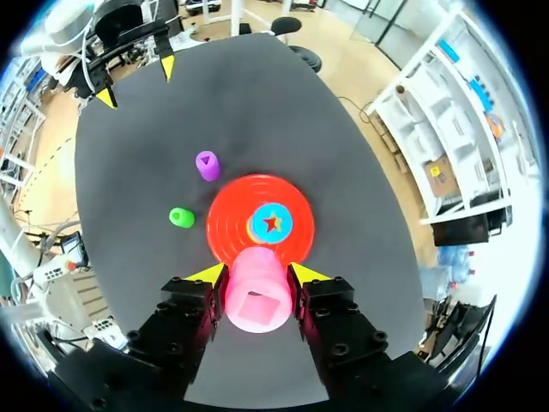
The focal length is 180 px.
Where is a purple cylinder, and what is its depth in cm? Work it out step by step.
Location: (208, 166)
Edge pixels: (199, 170), (218, 161)
Apparent size = √((218 − 199)² + (170 − 161)²) = 21 px
Real size ≈ 3.0 cm
Depth = focal length × real size ÷ apparent size = 180 × 3.0 ÷ 21 = 25.7 cm
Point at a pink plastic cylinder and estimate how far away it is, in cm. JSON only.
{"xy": [258, 295], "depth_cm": 7.2}
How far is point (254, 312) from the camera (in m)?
0.07
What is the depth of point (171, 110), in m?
0.32
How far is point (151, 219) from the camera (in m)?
0.27
